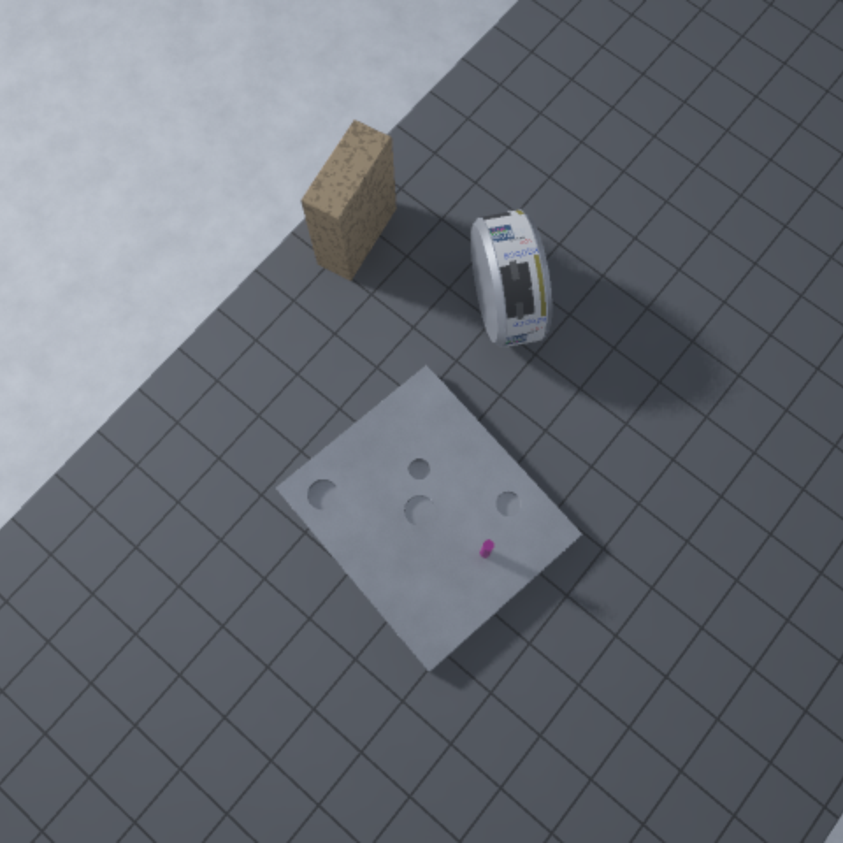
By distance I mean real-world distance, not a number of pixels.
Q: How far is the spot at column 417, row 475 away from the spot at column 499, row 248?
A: 154 millimetres
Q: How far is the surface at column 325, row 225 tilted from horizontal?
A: 90 deg
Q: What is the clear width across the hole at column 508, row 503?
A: 16 millimetres
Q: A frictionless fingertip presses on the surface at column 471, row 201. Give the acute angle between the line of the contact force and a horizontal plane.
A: 90 deg
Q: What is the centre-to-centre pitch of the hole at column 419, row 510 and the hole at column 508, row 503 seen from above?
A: 57 millimetres
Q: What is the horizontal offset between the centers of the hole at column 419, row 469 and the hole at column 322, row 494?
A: 64 millimetres
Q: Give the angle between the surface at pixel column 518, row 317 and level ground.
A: 58 deg
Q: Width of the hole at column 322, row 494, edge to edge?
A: 20 millimetres
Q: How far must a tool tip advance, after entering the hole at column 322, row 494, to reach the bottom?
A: 6 millimetres
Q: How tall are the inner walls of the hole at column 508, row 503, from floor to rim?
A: 5 millimetres
